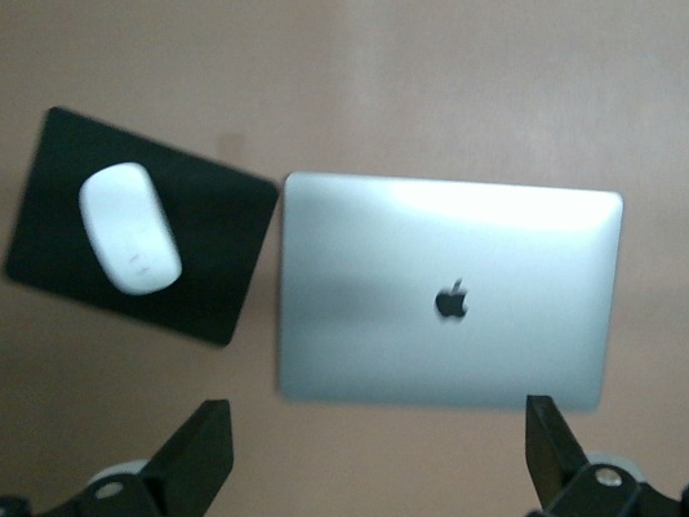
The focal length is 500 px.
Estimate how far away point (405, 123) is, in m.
0.442
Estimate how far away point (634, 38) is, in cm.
44.4
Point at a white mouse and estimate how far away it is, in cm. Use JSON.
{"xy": [129, 227], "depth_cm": 41.8}
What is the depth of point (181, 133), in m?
0.432
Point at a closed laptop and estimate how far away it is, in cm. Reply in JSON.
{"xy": [448, 288], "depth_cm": 45.7}
